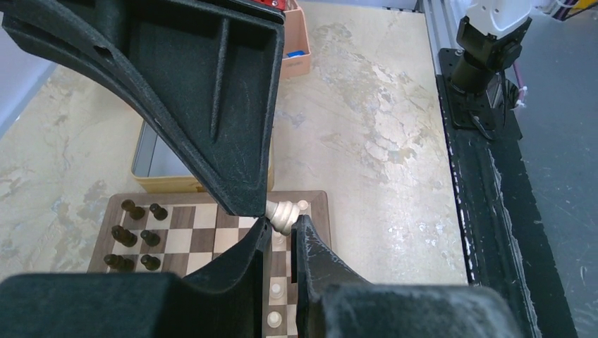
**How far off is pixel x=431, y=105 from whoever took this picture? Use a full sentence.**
Pixel x=431, y=105 sits 0.537 m from the camera.

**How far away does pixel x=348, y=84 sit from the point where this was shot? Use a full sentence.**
The distance from the camera to pixel x=348, y=84 comes out to 0.555 m.

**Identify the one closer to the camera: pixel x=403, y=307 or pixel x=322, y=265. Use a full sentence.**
For pixel x=403, y=307 versus pixel x=322, y=265, closer to the camera is pixel x=403, y=307.

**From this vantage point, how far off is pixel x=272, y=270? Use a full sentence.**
The depth of pixel x=272, y=270 is 0.356 m.

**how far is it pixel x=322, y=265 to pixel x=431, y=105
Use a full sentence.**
The 3D distance between pixel x=322, y=265 and pixel x=431, y=105 comes to 0.523 m.

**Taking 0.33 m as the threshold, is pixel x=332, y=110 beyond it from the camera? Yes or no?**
Yes.

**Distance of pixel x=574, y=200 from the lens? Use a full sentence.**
Pixel x=574, y=200 lies at roughly 0.439 m from the camera.

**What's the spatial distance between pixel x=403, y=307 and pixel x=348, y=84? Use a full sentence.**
The straight-line distance between pixel x=403, y=307 and pixel x=348, y=84 is 0.556 m.

